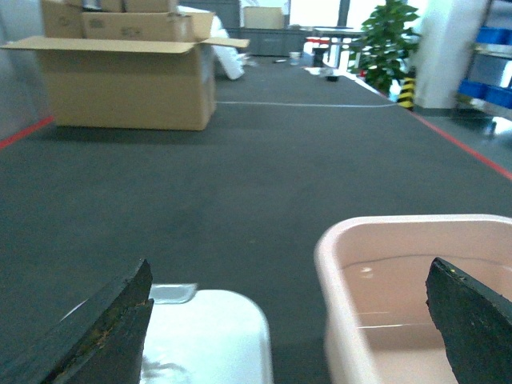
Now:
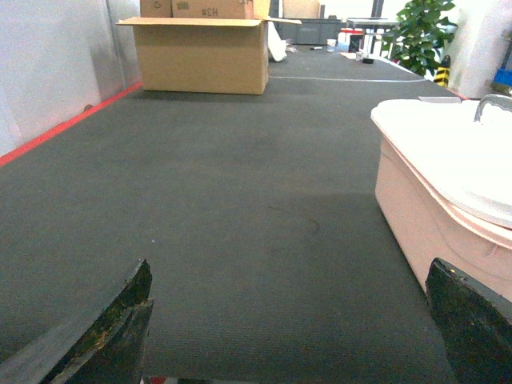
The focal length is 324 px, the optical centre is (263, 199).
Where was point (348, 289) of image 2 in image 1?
out of view
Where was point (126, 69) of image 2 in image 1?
[35, 98]
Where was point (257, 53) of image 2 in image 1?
[193, 82]
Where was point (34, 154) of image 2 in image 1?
out of view
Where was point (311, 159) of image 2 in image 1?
[244, 252]
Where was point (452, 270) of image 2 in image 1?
on the gripper
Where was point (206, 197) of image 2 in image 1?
hidden
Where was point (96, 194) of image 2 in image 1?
out of view
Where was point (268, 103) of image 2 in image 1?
[207, 145]
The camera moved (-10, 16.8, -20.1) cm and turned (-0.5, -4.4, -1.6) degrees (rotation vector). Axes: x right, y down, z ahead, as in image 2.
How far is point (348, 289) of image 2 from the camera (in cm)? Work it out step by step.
In image 1: out of view, so can't triangulate
Depth by eye ≈ 38.6 cm
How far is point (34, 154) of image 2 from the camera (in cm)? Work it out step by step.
In image 1: out of view, so can't triangulate
Depth by eye ≈ 71.9 cm
